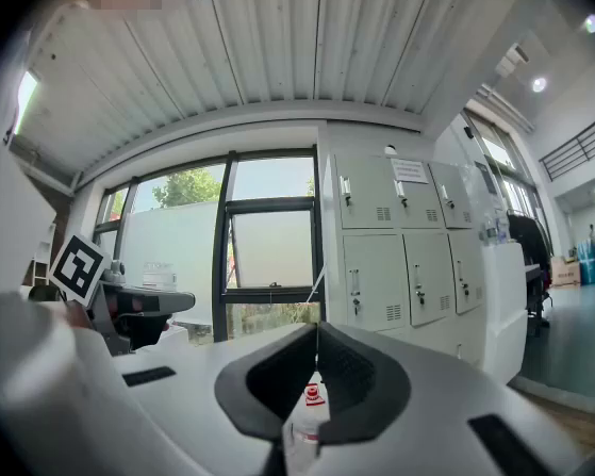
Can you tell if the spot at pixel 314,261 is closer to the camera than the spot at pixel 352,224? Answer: nope
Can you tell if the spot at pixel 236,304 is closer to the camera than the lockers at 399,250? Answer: nope
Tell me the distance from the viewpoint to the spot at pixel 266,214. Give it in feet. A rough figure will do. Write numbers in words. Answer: five feet
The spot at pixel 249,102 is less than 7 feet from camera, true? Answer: yep
